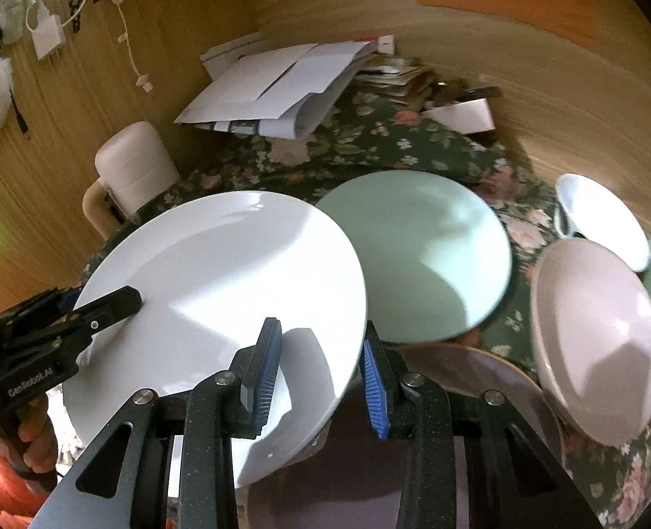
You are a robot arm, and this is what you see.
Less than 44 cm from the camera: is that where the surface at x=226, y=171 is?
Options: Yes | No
Yes

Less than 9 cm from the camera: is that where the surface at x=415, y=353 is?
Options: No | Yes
No

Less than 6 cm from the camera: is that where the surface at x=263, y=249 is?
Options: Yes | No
No

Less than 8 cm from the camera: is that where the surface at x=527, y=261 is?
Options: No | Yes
No

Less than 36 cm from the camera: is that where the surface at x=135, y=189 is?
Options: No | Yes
Yes

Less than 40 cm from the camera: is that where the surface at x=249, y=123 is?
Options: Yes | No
Yes

